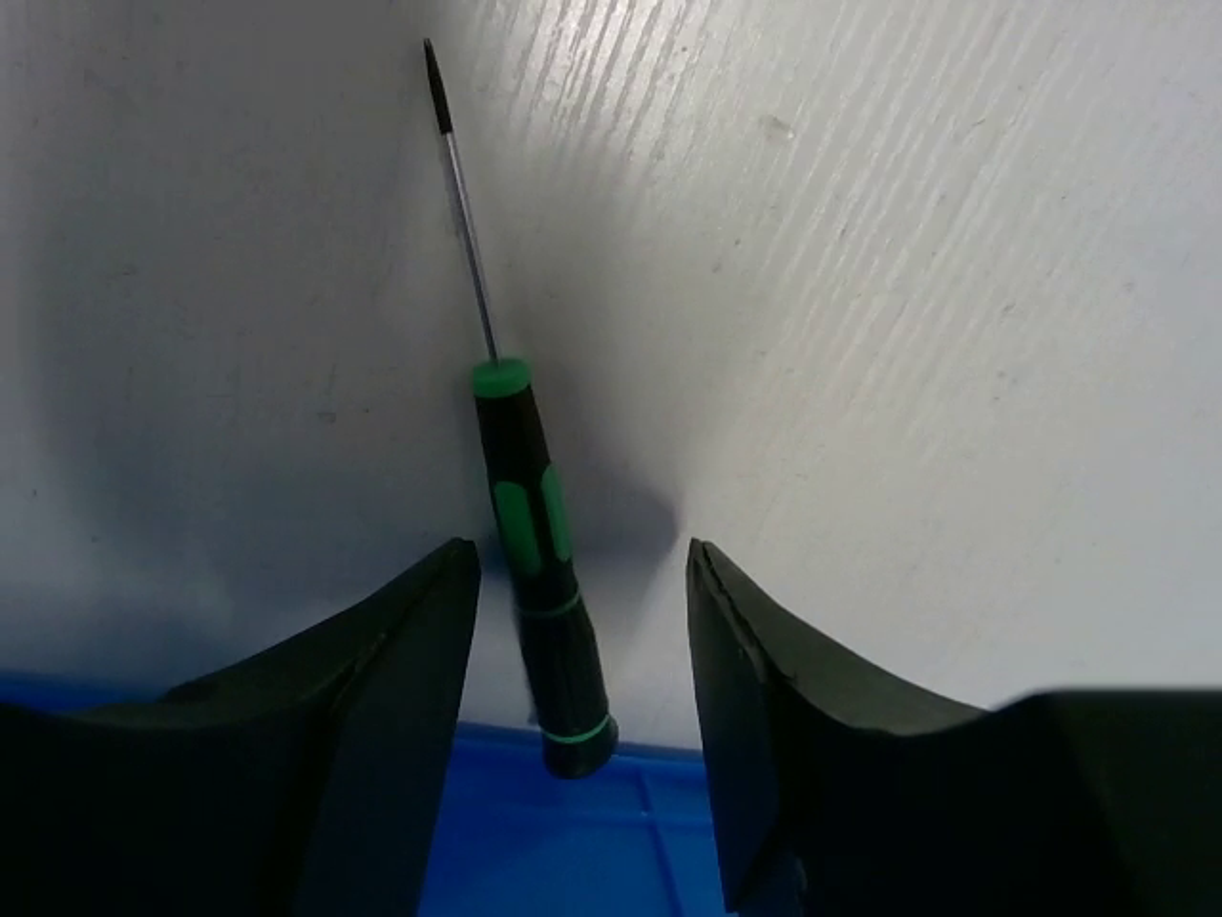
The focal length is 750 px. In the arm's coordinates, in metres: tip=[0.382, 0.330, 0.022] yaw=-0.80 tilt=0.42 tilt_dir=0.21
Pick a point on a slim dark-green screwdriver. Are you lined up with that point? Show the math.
Slim dark-green screwdriver: at (526, 516)
Going straight down, the gripper lands at: (580, 553)
Offset right in the image ≈ -0.010 m
Offset up in the image ≈ 0.014 m
Image right, in the arm's axes = (cos(yaw), sin(yaw)) = (cos(-0.80), sin(-0.80)) = (0.697, -0.717)
Image up, in the arm's axes = (-sin(yaw), cos(yaw)) = (0.717, 0.697)
Move = offset right × image right + offset up × image up = -0.010 × (0.697, -0.717) + 0.014 × (0.717, 0.697) = (0.003, 0.017) m
Goal = tip + move = (0.382, 0.330) + (0.003, 0.017) = (0.385, 0.347) m
Distance to move = √(0.003² + 0.017²) = 0.017 m
Lined up (within 0.02 m)? 0.017 < 0.02, so yes
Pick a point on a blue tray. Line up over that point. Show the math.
Blue tray: at (573, 841)
Going straight down, the gripper lands at: (580, 553)
Offset right in the image ≈ -0.005 m
Offset up in the image ≈ -0.069 m
Image right, in the arm's axes = (cos(yaw), sin(yaw)) = (cos(-0.80), sin(-0.80)) = (0.697, -0.717)
Image up, in the arm's axes = (-sin(yaw), cos(yaw)) = (0.717, 0.697)
Move = offset right × image right + offset up × image up = -0.005 × (0.697, -0.717) + (-0.069) × (0.717, 0.697) = (-0.053, -0.045) m
Goal = tip + move = (0.382, 0.330) + (-0.053, -0.045) = (0.329, 0.285) m
Distance to move = √((-0.053)² + (-0.045)²) = 0.070 m
Lined up before the move (within 0.02 m)? 0.070 ≥ 0.02, so no
